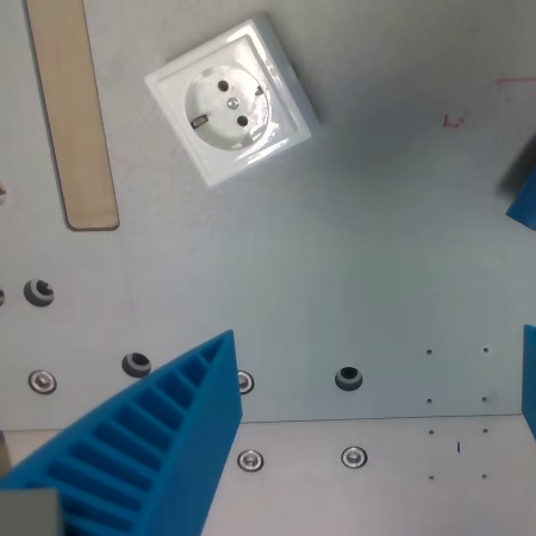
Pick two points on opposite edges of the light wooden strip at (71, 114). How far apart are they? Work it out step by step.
True size ≈ 3.6 cm
Edge pixels: (45, 119), (100, 110)
Apparent size = √((100 - 45)² + (119 - 110)²) = 56 px
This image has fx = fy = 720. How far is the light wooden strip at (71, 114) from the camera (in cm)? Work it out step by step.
Distance from the camera = focal length × true size / apparent size = 720 × 3.6 / 56 = 46.3 cm
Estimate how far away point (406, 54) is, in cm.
44.6
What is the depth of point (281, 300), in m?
0.521
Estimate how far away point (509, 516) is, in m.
0.609
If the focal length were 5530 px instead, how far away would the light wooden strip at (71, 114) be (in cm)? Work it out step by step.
Distance from the camera = focal length × true size / apparent size = 5530 × 3.6 / 56 = 355.5 cm
